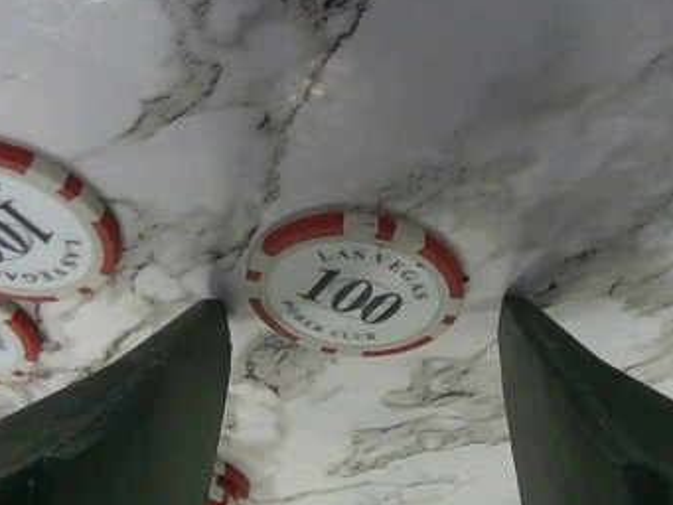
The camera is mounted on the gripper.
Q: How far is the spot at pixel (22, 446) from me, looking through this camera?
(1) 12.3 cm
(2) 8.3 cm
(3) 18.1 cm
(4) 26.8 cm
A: 2
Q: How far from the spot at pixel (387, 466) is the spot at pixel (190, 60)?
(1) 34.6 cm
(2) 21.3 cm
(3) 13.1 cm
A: 3
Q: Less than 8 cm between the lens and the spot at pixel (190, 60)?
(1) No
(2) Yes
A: 1
